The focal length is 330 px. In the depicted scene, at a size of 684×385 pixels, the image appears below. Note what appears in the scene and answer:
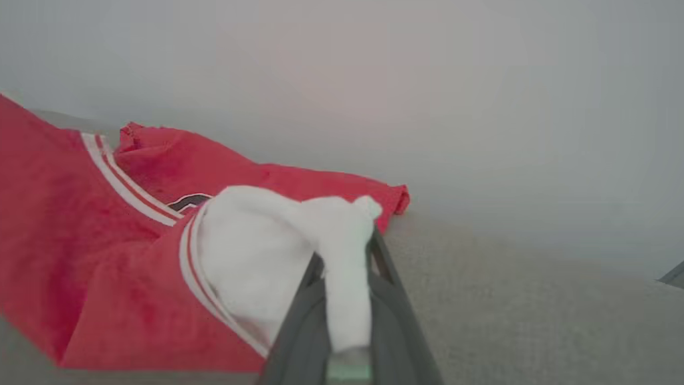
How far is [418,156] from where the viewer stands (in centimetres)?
36.9

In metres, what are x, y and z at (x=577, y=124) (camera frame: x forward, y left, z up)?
(0.303, -0.221, 0.064)

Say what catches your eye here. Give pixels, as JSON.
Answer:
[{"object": "garment", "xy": [50, 218]}]

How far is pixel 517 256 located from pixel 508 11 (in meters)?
0.201

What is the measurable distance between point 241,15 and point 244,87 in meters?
0.078

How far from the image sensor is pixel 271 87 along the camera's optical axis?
35.6cm

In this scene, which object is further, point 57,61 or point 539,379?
point 57,61

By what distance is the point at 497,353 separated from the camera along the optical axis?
0.224 meters

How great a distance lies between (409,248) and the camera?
0.283m

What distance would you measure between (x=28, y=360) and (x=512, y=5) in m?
0.434

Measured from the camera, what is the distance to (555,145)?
0.322m

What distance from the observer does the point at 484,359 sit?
22.2 centimetres

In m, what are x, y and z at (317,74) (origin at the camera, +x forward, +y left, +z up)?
(0.332, 0.025, 0.121)

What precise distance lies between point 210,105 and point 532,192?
0.386 m

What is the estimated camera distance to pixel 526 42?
0.268 m

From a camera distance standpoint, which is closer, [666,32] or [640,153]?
[666,32]

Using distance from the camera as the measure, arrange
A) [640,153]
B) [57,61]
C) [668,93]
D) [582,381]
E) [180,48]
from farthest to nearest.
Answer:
1. [57,61]
2. [180,48]
3. [640,153]
4. [668,93]
5. [582,381]

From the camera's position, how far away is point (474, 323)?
0.239 meters
